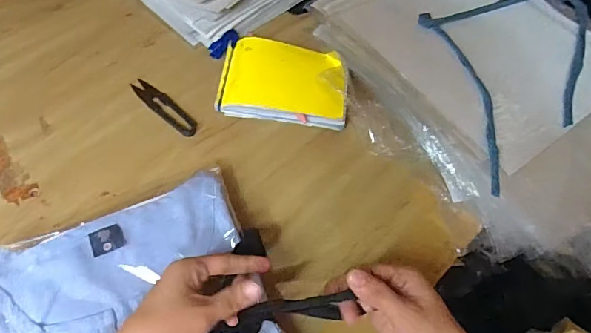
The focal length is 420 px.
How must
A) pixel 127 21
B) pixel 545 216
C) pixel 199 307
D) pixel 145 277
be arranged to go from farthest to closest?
pixel 127 21 → pixel 545 216 → pixel 145 277 → pixel 199 307

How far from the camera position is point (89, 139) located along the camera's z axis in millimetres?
447

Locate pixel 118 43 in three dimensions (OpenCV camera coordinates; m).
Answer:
(-0.219, -0.152, 0.507)

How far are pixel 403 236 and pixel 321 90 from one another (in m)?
0.182

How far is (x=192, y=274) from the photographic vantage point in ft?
0.990

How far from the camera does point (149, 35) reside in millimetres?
514

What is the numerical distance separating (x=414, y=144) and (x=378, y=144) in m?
0.040

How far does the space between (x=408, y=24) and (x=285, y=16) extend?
0.509 feet

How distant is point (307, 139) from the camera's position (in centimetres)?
47.6

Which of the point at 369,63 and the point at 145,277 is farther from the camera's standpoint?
the point at 369,63

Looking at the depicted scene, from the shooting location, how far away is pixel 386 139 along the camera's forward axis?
470 mm

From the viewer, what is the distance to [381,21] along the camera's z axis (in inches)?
19.61

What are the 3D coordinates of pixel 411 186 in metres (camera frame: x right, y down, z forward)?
(0.123, 0.021, 0.457)

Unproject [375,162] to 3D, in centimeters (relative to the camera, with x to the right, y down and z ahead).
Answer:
(8.7, -0.4, 46.7)

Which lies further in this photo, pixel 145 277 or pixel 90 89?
pixel 90 89

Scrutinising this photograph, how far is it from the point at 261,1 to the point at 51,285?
1.264ft

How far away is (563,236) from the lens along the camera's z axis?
41.5 cm

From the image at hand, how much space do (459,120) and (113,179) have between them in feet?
1.177

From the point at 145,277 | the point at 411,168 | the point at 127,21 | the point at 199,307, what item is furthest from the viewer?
the point at 127,21

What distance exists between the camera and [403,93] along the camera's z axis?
0.457 meters

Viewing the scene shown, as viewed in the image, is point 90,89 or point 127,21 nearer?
point 90,89

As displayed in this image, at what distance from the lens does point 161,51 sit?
50.6 centimetres

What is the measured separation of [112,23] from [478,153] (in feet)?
1.494
